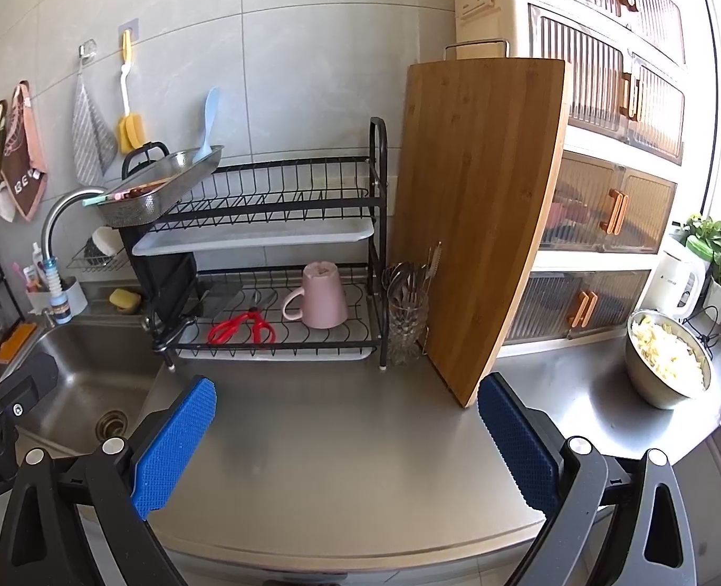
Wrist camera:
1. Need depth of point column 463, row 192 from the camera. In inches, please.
~16.5 inches.
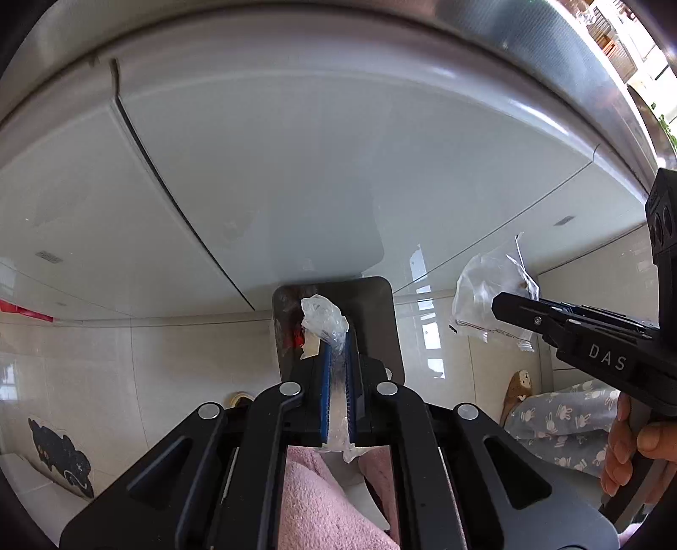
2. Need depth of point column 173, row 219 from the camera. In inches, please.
~7.2 inches.
